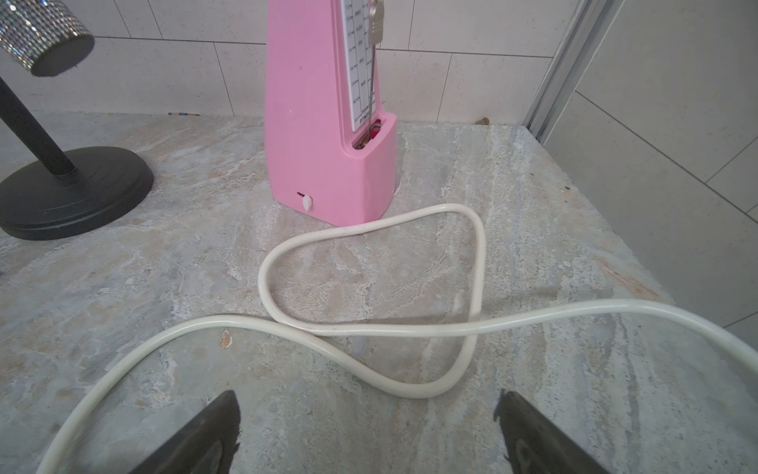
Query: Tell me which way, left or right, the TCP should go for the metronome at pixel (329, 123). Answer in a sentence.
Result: The lateral correction needed for the metronome at pixel (329, 123) is to the left.
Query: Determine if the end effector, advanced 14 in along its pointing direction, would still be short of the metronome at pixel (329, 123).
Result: Nope
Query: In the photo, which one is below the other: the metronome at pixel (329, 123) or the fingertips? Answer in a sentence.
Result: The fingertips appear below the metronome at pixel (329, 123) in the photo.
